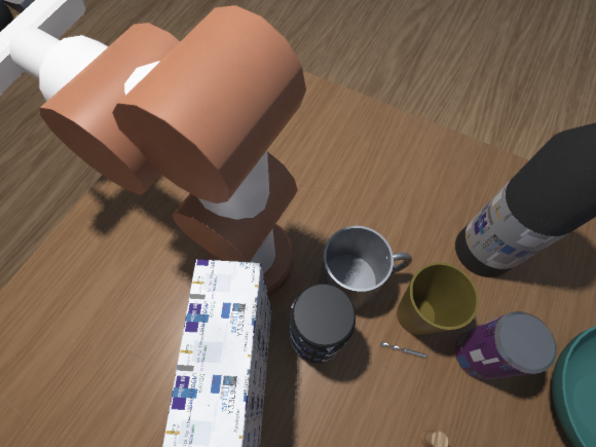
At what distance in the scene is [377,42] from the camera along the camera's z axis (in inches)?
65.70

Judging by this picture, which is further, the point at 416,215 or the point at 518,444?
the point at 416,215

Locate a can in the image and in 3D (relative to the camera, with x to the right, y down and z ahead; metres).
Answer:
(507, 347), at (0.225, 0.134, 0.414)

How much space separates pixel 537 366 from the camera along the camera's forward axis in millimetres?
406

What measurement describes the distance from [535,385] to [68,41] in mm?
649

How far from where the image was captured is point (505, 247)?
48.7cm

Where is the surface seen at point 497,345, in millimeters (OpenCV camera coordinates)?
(217, 133, 418)

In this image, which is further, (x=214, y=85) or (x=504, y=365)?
(x=504, y=365)

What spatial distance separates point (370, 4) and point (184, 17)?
2.763 ft

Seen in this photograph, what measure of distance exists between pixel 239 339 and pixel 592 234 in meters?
0.59

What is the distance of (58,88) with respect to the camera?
11.89 inches

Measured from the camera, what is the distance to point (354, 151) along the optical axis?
0.67 meters

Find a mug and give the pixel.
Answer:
(360, 263)

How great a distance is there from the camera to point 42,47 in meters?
0.33

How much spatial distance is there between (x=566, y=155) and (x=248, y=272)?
0.32 m

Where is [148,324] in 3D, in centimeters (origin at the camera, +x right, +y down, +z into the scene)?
(-21.0, 14.2, 53.9)

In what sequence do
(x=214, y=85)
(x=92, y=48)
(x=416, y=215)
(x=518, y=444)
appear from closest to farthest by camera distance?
(x=214, y=85) → (x=92, y=48) → (x=518, y=444) → (x=416, y=215)

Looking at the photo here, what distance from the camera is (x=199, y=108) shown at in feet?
0.74

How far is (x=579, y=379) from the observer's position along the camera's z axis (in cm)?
51.1

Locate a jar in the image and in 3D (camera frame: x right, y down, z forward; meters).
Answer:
(321, 322), at (0.024, 0.102, 0.397)

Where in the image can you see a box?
(220, 368)
